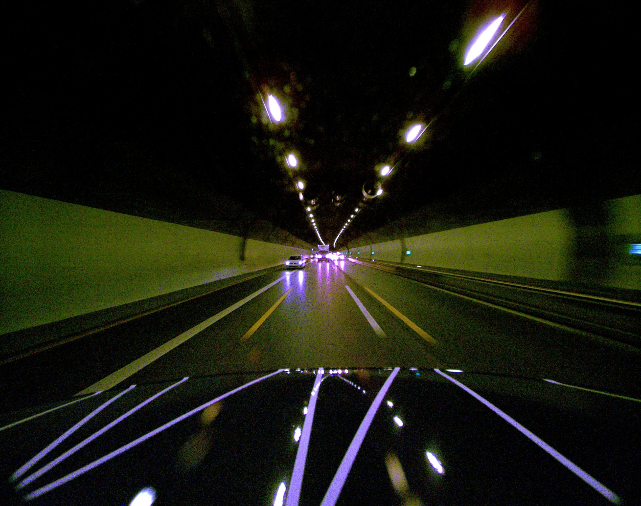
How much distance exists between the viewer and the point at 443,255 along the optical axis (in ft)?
62.2

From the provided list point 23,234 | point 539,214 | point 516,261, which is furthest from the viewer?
point 516,261

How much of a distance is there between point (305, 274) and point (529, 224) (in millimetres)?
13450

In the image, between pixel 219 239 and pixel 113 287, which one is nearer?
pixel 113 287

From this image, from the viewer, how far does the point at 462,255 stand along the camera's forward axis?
16.3 m

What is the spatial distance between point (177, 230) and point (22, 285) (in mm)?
5430

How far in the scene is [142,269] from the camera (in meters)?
8.38

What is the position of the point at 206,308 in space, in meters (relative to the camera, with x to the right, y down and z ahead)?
(-3.76, 1.72, 7.34)

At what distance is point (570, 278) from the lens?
8653mm

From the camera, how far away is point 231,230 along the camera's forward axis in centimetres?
1551

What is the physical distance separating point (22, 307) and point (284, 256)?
32.9 metres

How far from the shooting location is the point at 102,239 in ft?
22.5

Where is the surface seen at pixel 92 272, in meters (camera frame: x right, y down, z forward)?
(-6.70, 0.49, 6.57)

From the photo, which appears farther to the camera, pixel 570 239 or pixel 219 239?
pixel 219 239

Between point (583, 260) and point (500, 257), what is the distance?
13.2 feet

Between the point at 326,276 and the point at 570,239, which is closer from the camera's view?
the point at 570,239

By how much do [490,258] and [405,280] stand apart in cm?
663

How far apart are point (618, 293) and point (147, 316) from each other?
13500 millimetres

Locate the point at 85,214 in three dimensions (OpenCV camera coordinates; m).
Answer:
(-6.52, -1.12, 6.20)

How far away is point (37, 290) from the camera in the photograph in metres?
5.30

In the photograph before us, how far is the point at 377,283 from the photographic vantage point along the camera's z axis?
10.6 m

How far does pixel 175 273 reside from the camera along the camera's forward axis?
33.4ft

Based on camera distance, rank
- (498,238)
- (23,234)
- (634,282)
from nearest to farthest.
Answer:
1. (23,234)
2. (634,282)
3. (498,238)
